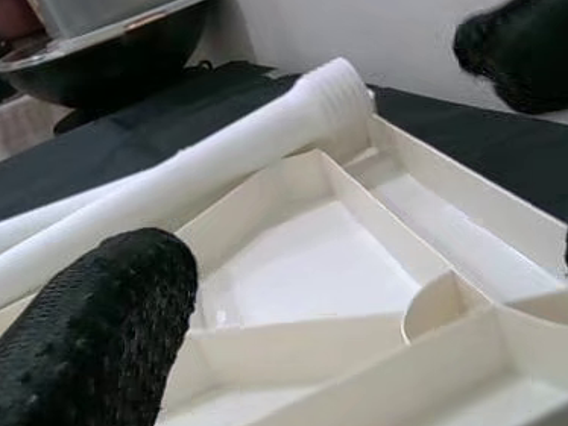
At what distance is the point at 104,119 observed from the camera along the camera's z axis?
0.797 meters

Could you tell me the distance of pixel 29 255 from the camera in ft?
1.340

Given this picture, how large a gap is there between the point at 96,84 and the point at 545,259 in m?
0.776

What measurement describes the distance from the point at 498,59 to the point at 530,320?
4.47 inches

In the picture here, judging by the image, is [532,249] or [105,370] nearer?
[105,370]

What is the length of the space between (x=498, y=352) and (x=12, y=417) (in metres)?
0.199

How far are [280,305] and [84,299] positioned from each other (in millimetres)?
249

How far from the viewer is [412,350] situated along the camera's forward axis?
220 millimetres

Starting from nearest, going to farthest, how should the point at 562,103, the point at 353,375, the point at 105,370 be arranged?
1. the point at 105,370
2. the point at 562,103
3. the point at 353,375

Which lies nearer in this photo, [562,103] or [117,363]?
[117,363]

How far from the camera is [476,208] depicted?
1.048 feet

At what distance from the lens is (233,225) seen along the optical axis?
16.07 inches

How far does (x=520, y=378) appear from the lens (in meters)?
0.224

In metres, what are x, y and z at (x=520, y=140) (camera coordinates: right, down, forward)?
(0.154, -0.048, 0.393)

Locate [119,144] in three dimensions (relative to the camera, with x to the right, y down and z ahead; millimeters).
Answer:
(-173, -73, 672)

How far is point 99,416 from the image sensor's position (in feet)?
0.231

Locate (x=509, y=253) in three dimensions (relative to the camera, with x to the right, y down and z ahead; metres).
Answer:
(0.108, 0.020, 0.289)

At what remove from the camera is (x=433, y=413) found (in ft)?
0.730

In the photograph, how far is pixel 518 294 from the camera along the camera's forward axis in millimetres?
259

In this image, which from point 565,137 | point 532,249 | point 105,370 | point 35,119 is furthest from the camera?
point 35,119

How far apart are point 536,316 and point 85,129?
2.164 feet

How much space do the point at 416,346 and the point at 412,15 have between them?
372 mm

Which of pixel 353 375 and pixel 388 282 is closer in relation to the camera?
pixel 353 375
